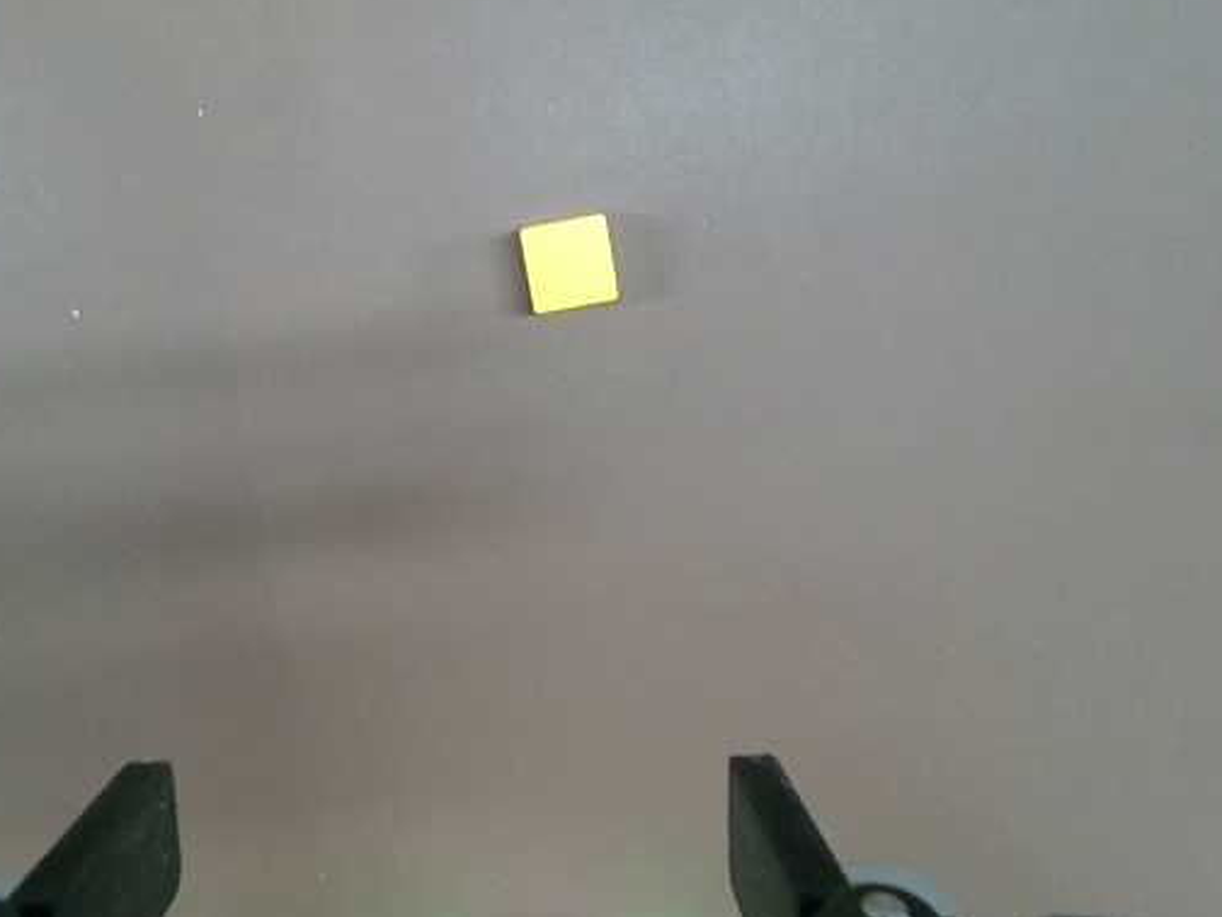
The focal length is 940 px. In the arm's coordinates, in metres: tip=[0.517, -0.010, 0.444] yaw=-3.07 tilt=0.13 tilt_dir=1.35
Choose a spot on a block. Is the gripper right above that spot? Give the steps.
Block: pixel (570, 270)
Where the gripper would land: (516, 359)
Gap right in the picture: about 0.033 m
Gap up in the picture: about 0.058 m
Picture right, in the arm's axes = (cos(yaw), sin(yaw)) = (cos(-3.07), sin(-3.07)) = (-0.997, -0.072)
Picture up, in the arm's axes = (-sin(yaw), cos(yaw)) = (0.072, -0.997)
Move = gap right * picture right + gap up * picture up = 0.033 * (-0.997, -0.072) + 0.058 * (0.072, -0.997) = (-0.029, -0.060) m
Goal = tip + move = (0.517, -0.010) + (-0.029, -0.060) = (0.488, -0.070) m
Distance to move = sqrt((-0.029)^2 + (-0.060)^2) = 0.067 m
Lined up (within 0.02 m)? 0.067 >= 0.02, so no
